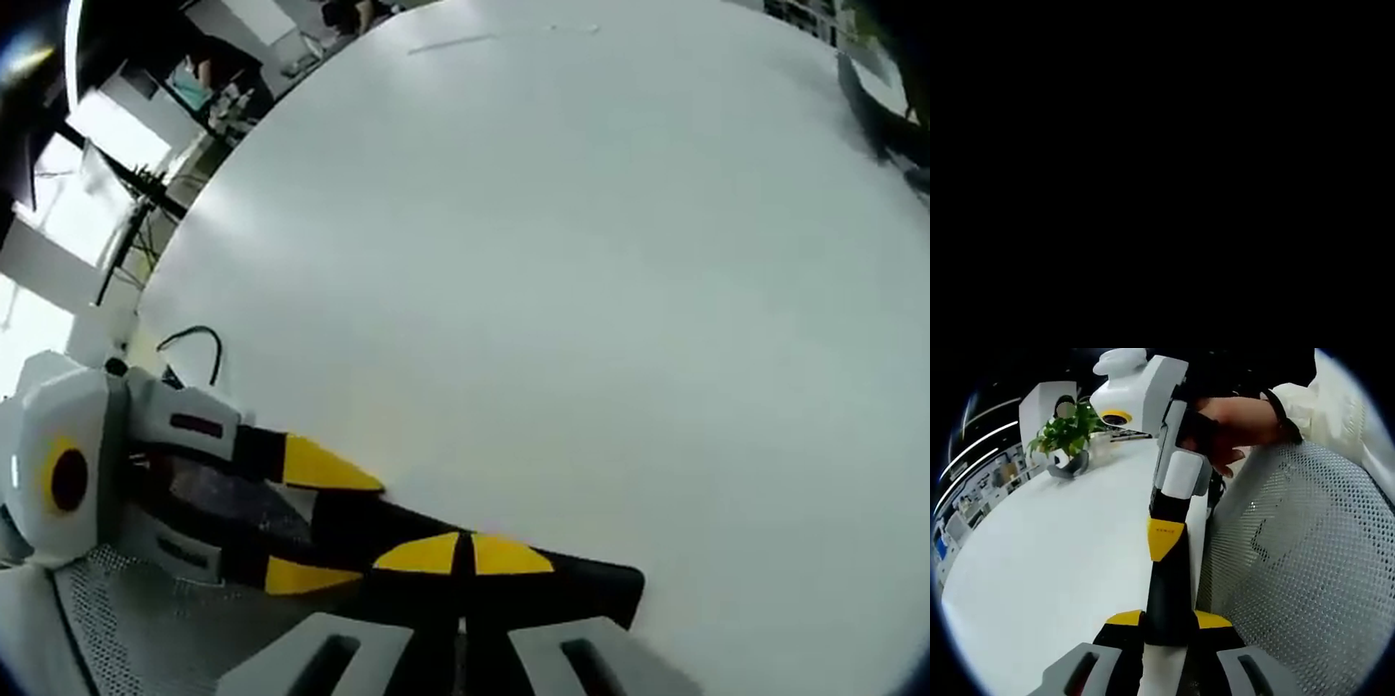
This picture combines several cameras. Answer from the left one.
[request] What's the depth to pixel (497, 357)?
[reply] The camera is 15.8cm from pixel (497, 357).
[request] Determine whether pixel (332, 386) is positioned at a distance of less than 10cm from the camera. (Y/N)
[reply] N
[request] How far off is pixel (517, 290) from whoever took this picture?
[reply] That's 16.8cm.
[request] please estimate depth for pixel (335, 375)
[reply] Roughly 18.9cm from the viewpoint.
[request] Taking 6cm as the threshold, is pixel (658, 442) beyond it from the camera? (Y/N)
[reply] Y
